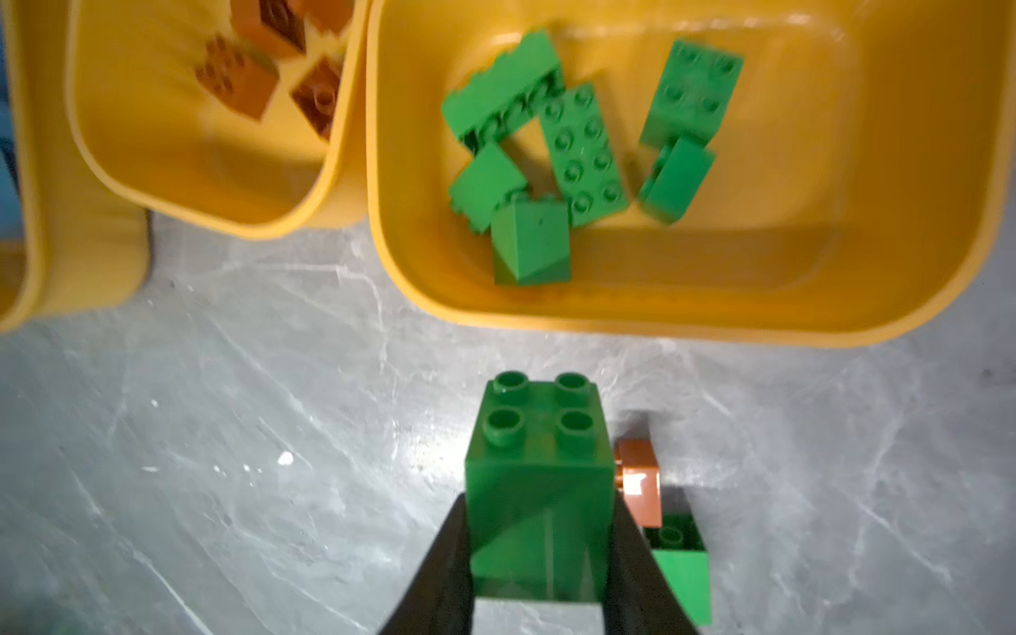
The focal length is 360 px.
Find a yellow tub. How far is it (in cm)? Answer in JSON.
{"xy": [834, 234], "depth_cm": 18.4}
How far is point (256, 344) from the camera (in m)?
0.257
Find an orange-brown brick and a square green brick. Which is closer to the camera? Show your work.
Orange-brown brick: at (230, 73), depth: about 21.3 cm
Square green brick: at (541, 455), depth: about 7.4 cm
Depths: 7.4 < 21.3
Closer to the camera: square green brick
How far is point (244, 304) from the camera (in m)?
0.256
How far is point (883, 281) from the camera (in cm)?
14.9
